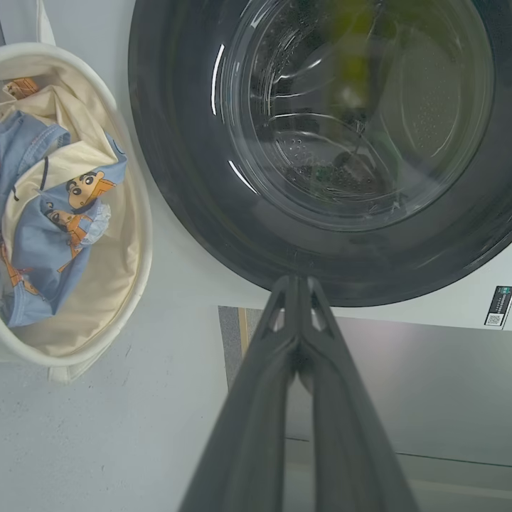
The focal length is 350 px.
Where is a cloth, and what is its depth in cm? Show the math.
Pixel: (39, 161)
Endpoints: (8, 83), (74, 287)
Size in pixels = √((74 - 8)² + (287 - 83)²) = 214 px
Real size ≈ 21.4 cm
Depth = focal length · real size / size in pixels = 350 · 21.4 / 214 = 35.0 cm
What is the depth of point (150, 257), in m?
0.475
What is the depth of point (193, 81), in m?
0.396
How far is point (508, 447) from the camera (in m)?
1.668
